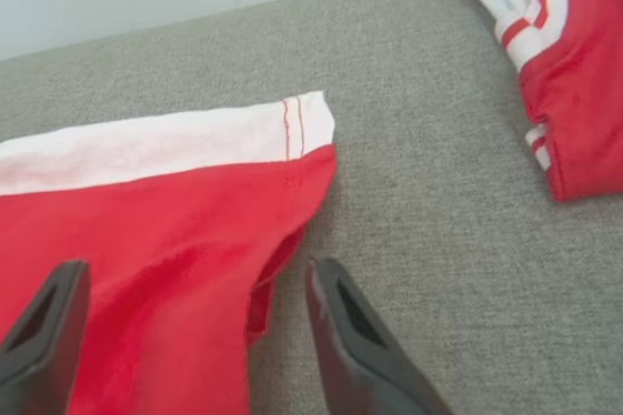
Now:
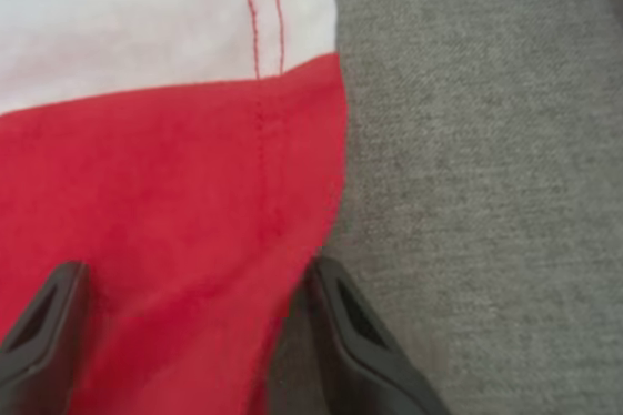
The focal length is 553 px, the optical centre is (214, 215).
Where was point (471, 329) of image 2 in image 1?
[404, 305]
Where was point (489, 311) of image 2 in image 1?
[416, 296]
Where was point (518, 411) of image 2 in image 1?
[428, 347]
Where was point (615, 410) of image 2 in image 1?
[489, 350]
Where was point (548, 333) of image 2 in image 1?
[451, 309]
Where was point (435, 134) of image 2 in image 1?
[395, 205]
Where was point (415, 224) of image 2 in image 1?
[377, 250]
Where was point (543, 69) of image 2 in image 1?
[466, 171]
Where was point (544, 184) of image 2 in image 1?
[458, 232]
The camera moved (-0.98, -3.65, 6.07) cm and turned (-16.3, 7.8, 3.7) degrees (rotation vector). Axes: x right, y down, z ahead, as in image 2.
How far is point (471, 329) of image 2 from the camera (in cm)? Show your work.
Same point in image 1: (404, 305)
Lens distortion: small
Corrected for the turn = (404, 305) rotated by (16.3, -7.8, -3.7) degrees = (323, 136)
Shift in y = 136 - 329 = -193 px
Pixels from centre = 136 - 215 = -79 px
Depth = (focal length * move down - pixels from centre * move ahead) / shift = (553 * (-3.65) - (-79) * 6.07) / (-193) = (-2018.45 - (-479.53)) / (-193) = -1538.92 / (-193) = 8.0 cm
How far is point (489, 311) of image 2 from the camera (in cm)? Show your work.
Same point in image 1: (416, 296)
Lens distortion: small
Corrected for the turn = (416, 296) rotated by (16.3, -7.8, -3.7) degrees = (334, 127)
Shift in y = 127 - 311 = -184 px
Pixels from centre = 127 - 215 = -88 px
Depth = (focal length * move down - pixels from centre * move ahead) / shift = (553 * (-3.65) - (-88) * 6.07) / (-184) = (-2018.45 - (-534.16)) / (-184) = -1484.29 / (-184) = 8.1 cm
